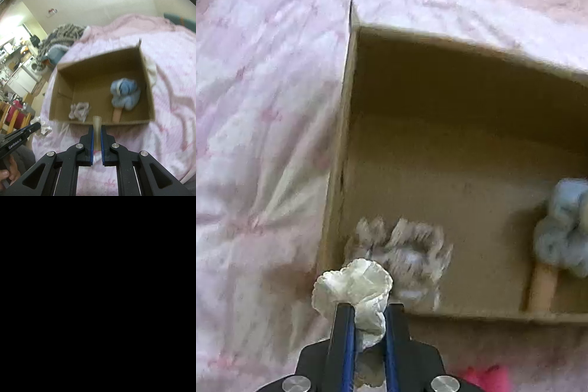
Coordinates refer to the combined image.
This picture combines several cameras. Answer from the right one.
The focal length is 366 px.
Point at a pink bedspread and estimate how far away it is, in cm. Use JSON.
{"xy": [231, 147], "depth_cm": 33.2}
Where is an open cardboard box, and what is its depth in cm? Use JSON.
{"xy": [491, 52], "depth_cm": 23.8}
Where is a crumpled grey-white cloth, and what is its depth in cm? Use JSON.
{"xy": [408, 250], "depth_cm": 28.2}
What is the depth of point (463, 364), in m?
0.251
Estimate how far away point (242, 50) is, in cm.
39.4
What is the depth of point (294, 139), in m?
0.354
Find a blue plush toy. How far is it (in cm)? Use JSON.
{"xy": [577, 229], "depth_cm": 27.5}
